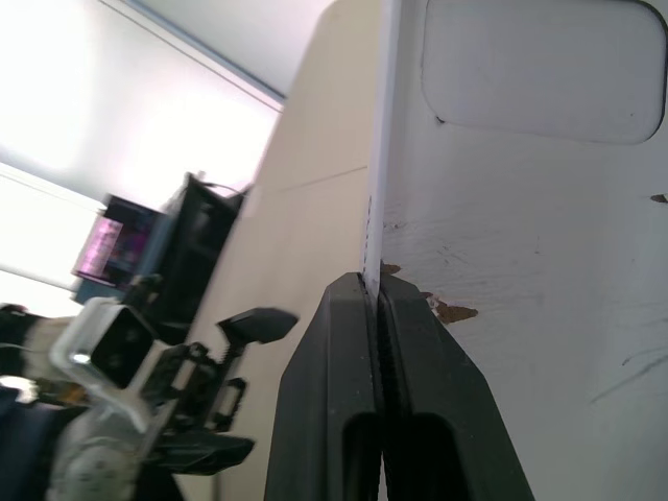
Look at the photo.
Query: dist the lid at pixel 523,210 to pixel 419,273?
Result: 1.4 in
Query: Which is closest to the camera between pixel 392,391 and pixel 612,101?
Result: pixel 392,391
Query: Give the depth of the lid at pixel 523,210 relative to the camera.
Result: 4.4 in
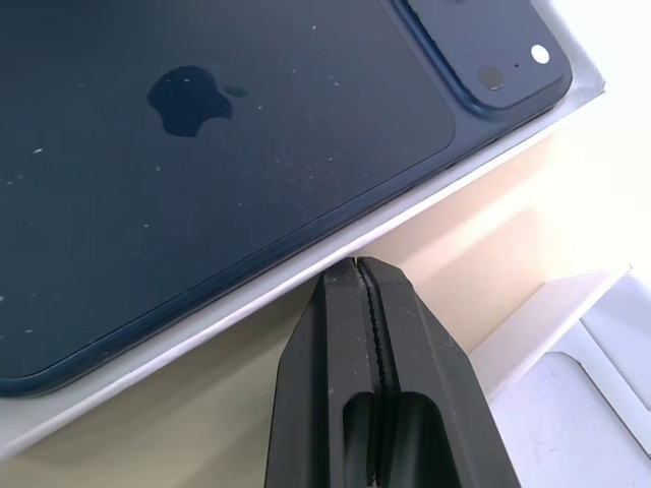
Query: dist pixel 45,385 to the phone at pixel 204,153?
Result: 2.0 in
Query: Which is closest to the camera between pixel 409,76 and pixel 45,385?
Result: pixel 45,385
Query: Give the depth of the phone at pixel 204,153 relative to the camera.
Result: 3.3 in
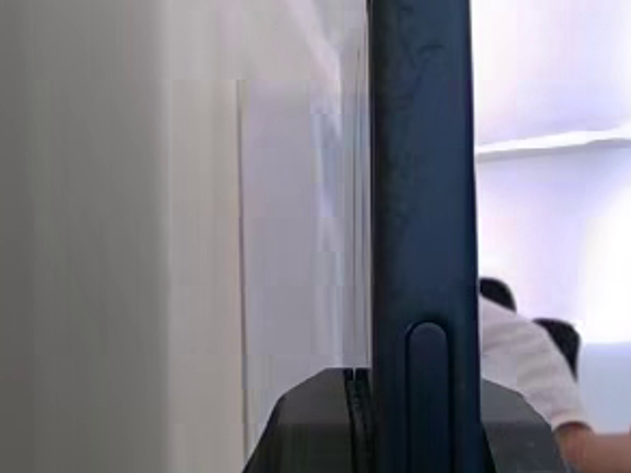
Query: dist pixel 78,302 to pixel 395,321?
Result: 4.0 in
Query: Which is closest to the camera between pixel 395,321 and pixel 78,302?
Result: pixel 395,321
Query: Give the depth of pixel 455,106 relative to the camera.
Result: 2.8 in
